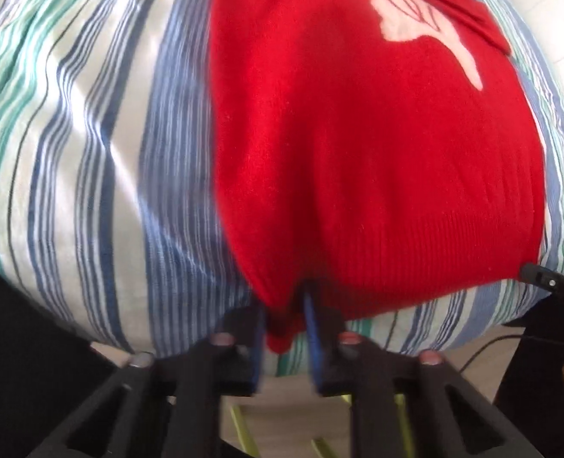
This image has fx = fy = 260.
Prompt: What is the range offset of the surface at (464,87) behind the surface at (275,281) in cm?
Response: 4.2 centimetres

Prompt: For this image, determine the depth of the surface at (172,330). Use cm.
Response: 9.8 centimetres

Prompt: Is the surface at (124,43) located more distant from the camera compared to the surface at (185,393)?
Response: yes

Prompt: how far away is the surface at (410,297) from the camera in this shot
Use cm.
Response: 12.1 centimetres

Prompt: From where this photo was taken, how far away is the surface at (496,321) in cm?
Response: 15.9 centimetres

